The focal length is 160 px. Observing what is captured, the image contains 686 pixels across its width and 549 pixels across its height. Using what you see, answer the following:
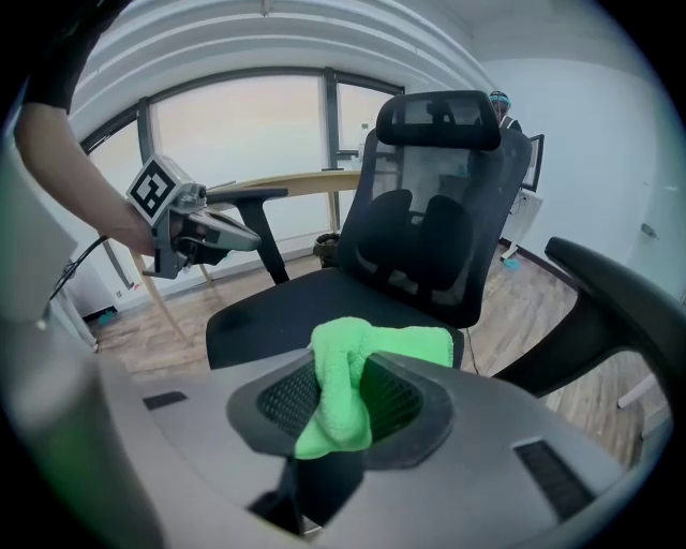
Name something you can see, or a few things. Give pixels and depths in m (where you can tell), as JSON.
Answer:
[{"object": "cloth", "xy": [344, 390]}, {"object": "seat", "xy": [311, 311], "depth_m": 0.385}]

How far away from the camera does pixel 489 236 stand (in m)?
0.282

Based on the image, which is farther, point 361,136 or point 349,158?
point 349,158

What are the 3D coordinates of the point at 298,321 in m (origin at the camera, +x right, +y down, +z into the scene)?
(-0.100, 0.118, 0.356)

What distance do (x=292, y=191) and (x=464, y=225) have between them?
60.1cm

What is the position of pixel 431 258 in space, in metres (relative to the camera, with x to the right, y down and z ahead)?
(0.227, -0.027, 0.380)

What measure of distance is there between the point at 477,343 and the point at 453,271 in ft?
2.603

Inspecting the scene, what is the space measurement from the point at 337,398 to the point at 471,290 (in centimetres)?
38.8

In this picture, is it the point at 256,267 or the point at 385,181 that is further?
the point at 256,267

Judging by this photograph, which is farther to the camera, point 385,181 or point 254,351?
point 385,181

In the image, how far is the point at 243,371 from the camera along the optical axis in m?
0.064

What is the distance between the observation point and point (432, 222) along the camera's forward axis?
38.0 centimetres

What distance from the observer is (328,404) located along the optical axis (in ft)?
0.281

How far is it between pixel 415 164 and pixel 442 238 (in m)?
0.243

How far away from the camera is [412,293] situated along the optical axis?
427mm

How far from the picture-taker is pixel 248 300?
1.258 ft

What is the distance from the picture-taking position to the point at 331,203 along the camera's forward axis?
61.17 inches

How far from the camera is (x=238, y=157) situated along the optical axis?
3.686 ft
